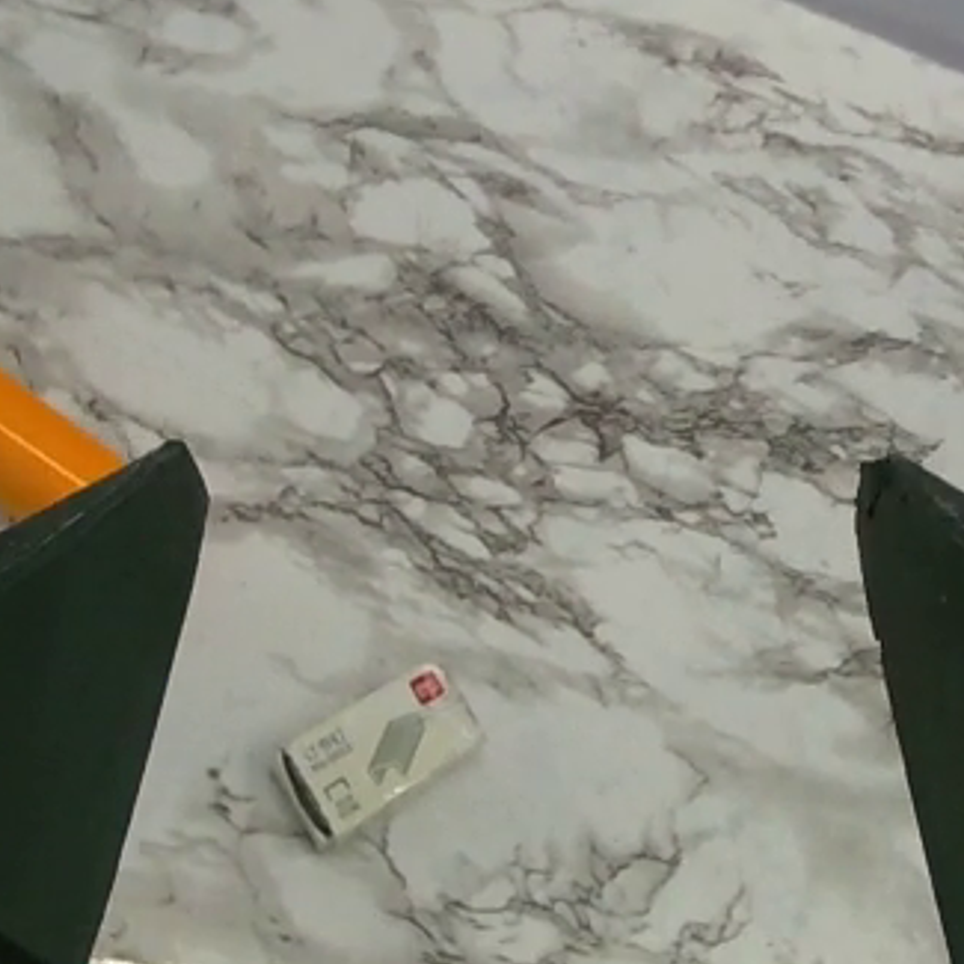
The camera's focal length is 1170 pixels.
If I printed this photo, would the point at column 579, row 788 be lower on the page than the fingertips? yes
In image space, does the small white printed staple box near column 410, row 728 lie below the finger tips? yes
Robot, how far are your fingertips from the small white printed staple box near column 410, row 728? 224 millimeters
